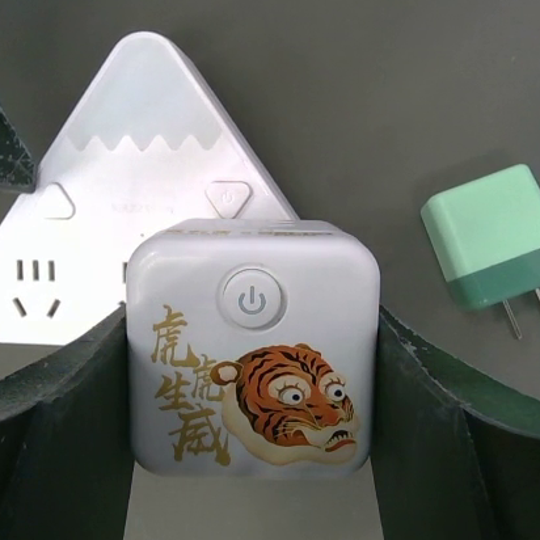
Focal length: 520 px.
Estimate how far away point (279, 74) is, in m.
0.23
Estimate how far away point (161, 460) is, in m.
0.11
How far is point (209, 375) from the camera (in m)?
0.11
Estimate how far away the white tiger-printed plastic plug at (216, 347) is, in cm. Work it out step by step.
Physical size: about 5.3 cm
Edge pixels: (130, 346), (374, 351)
Size in pixels = sqrt((374 - 130)^2 + (351 - 346)^2) = 244 px
Distance = focal length * physical size / size in pixels = 520 * 5.3 / 244 = 11.3 cm
